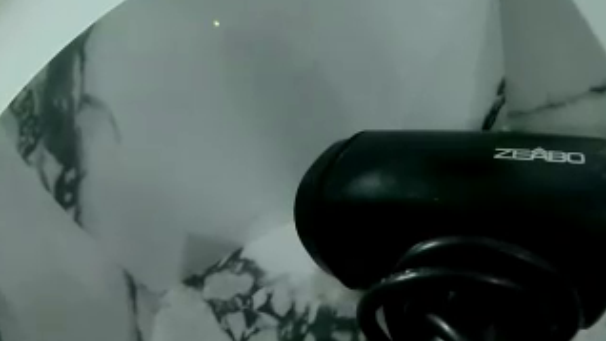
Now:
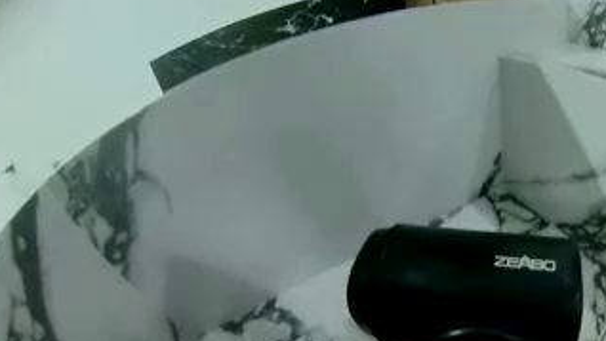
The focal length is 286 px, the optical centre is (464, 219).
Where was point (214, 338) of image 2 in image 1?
[176, 295]
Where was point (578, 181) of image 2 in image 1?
[599, 95]
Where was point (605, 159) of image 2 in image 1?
out of view
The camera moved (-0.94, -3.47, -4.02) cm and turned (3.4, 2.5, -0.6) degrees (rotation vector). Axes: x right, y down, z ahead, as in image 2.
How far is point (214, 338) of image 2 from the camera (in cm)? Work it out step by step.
Match in image 1: (176, 295)
Lens distortion: too large to triangulate
Depth ~ 17.6 cm
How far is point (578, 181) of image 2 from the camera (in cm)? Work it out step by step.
Match in image 1: (599, 95)
Lens distortion: too large to triangulate
Depth ~ 19.8 cm
